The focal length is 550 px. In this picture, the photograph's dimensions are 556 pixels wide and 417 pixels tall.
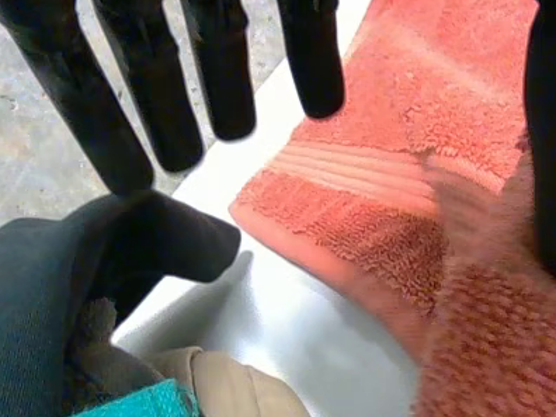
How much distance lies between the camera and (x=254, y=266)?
0.305 metres

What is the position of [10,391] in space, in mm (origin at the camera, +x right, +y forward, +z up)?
(-65, 134, -45)

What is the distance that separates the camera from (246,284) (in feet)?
0.982

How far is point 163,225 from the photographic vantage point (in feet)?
0.784

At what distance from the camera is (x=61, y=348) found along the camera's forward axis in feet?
0.496

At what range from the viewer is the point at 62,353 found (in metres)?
0.152

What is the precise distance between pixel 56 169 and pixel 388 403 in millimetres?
468

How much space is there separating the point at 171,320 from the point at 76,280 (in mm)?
162

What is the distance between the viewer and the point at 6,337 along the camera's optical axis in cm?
14.5

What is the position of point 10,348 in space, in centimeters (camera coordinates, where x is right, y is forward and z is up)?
(-6.9, 14.3, -3.6)

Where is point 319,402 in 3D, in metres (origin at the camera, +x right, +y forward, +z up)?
(0.016, 0.210, -0.076)

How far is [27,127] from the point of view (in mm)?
548

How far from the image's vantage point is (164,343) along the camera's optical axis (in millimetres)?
315

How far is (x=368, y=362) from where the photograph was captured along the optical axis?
20.8cm

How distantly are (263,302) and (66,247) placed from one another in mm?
127
